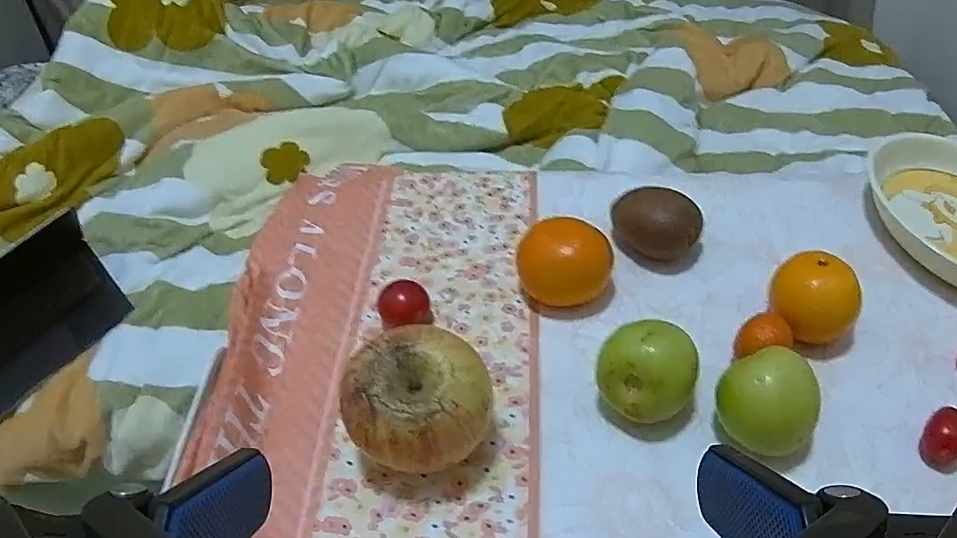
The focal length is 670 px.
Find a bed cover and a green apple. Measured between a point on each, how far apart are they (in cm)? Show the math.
Bed cover: at (172, 115), depth: about 91.3 cm
Green apple: at (646, 367), depth: about 31.6 cm
Offset across the image: about 64.4 cm
Depth offset = 91.3 - 31.6 = 59.7 cm
Distance = sqrt(offset across the image^2 + depth offset^2) = sqrt(64.4^2 + 59.7^2) = 87.8 cm
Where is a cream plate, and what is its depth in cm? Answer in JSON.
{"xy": [953, 207], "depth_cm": 45.3}
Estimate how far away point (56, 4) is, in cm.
129.1
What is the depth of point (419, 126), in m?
0.88
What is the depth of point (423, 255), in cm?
44.4
